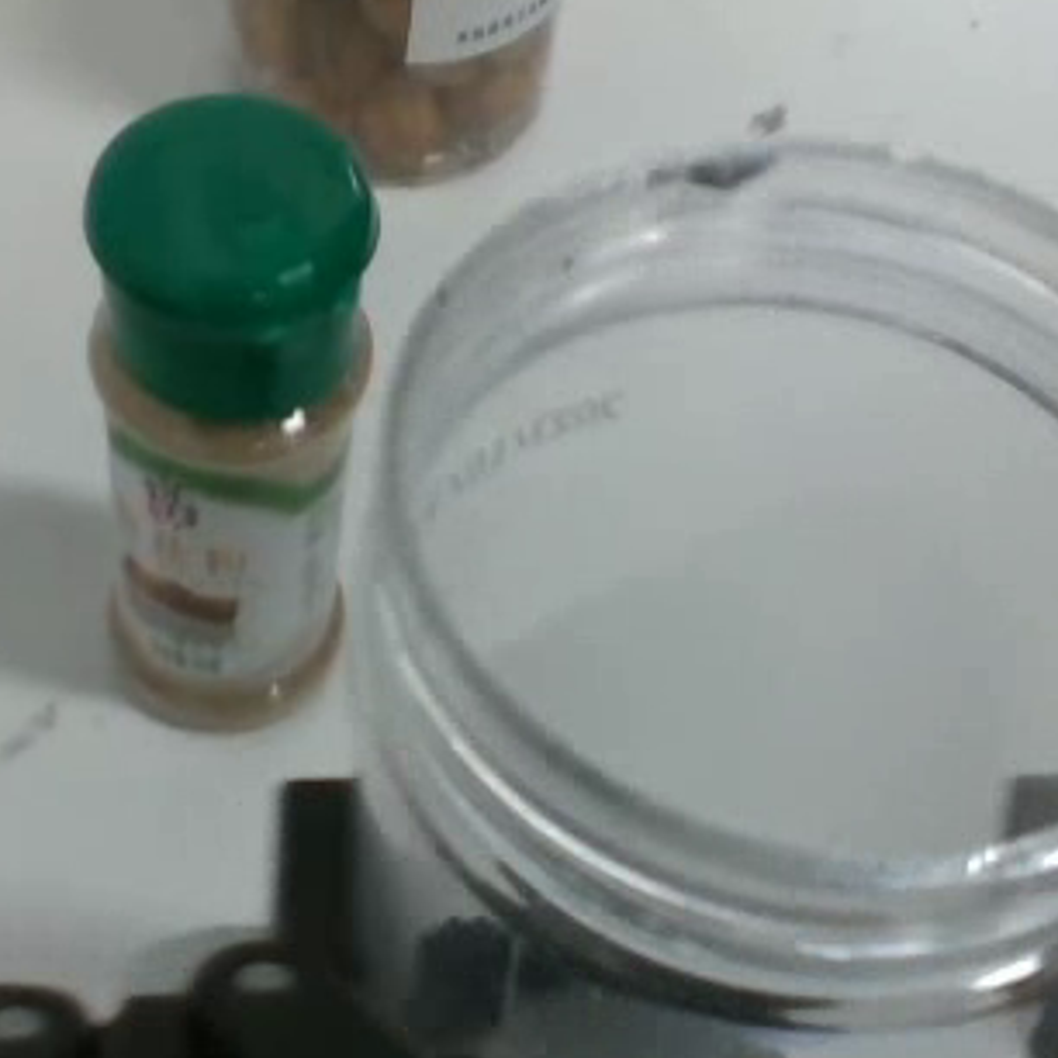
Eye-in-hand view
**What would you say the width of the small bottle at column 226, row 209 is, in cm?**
3.2 cm

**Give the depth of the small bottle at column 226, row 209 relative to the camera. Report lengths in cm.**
25.3 cm

